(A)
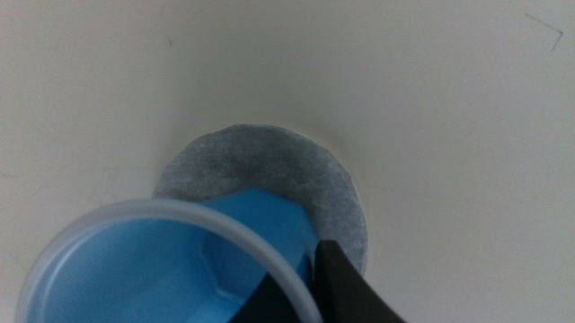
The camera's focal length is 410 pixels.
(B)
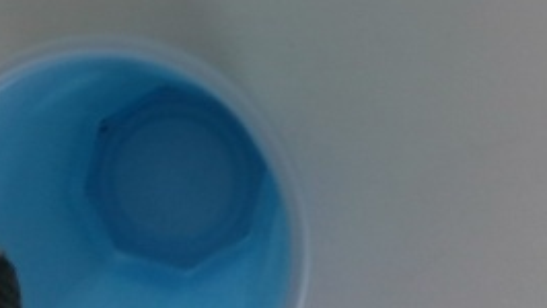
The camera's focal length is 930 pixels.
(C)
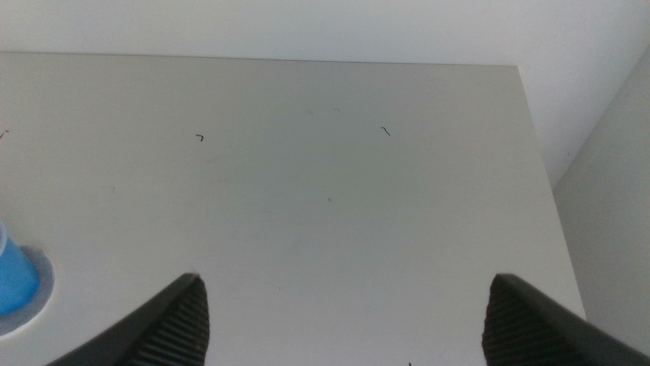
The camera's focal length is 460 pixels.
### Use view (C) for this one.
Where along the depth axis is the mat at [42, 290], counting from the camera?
416 mm

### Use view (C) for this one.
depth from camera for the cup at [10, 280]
385 mm

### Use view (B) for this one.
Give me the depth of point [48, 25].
241 mm

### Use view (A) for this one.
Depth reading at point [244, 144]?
157 mm

